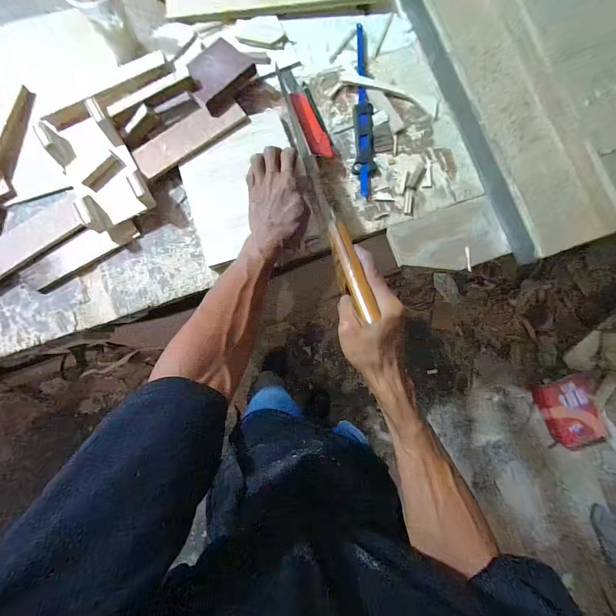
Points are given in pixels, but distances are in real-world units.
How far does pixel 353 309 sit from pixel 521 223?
1.044 feet

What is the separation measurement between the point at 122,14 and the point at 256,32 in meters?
0.196

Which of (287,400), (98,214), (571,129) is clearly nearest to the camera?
(98,214)

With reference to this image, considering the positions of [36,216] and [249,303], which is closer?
[249,303]

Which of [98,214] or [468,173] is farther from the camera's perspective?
[468,173]

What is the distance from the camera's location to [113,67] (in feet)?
1.613

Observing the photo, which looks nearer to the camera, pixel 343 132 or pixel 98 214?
pixel 98 214

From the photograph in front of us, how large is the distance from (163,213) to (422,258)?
16.05 inches

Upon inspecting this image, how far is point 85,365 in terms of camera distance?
65.5 cm

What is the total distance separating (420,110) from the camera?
0.504 m

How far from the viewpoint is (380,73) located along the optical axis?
1.679ft

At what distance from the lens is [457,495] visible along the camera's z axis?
29.6 cm

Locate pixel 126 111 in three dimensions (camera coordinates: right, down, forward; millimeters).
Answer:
(-265, -287, 440)

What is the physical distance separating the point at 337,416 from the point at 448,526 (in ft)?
3.074

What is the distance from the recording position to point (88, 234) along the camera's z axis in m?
0.445

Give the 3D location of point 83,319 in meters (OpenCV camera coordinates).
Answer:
(-0.336, 0.017, 0.449)

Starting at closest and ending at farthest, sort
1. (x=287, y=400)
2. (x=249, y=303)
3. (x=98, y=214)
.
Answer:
(x=249, y=303) → (x=98, y=214) → (x=287, y=400)

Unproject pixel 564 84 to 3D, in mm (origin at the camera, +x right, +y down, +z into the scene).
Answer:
(415, -362, 487)

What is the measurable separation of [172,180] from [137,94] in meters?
0.124

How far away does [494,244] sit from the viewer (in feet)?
1.583

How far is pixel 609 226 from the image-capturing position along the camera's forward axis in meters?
0.441

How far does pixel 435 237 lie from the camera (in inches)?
18.61

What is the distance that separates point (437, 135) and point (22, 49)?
0.685 meters
